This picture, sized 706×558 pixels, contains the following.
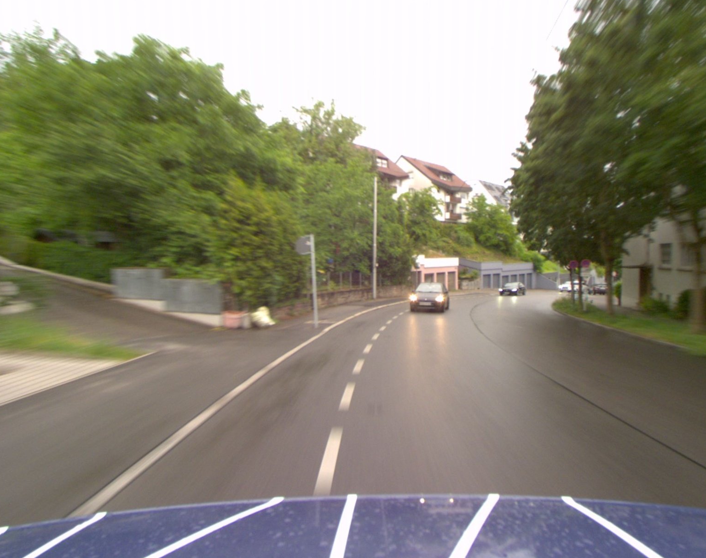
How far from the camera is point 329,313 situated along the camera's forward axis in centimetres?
1908

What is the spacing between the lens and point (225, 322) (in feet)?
40.5

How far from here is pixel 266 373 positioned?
24.4ft

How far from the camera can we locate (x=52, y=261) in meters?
17.3

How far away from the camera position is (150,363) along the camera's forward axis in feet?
26.0

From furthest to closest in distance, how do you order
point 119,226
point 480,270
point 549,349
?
1. point 480,270
2. point 119,226
3. point 549,349

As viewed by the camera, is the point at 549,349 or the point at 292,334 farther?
the point at 292,334

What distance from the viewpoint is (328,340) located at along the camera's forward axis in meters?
11.6

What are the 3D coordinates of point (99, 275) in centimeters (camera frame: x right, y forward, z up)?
(-969, 1598, 13)

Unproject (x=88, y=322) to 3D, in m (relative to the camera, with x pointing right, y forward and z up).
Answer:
(-7.43, 11.73, -1.22)

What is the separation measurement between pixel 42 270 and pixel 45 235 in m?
1.86

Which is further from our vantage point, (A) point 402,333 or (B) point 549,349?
(A) point 402,333

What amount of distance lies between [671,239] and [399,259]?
56.5 ft

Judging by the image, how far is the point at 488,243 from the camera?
66432 millimetres

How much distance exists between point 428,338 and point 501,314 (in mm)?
10158

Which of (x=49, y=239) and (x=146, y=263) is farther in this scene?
(x=49, y=239)

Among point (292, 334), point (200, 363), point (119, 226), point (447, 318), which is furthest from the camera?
point (447, 318)

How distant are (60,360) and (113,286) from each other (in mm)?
9148

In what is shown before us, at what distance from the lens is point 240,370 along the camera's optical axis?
25.0 ft

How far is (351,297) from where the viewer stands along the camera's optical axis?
25.2 m

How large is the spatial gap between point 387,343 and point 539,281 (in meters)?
69.3

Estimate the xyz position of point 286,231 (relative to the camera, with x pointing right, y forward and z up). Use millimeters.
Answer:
(-2544, 15923, 1778)

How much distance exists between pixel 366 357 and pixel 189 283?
6928 millimetres
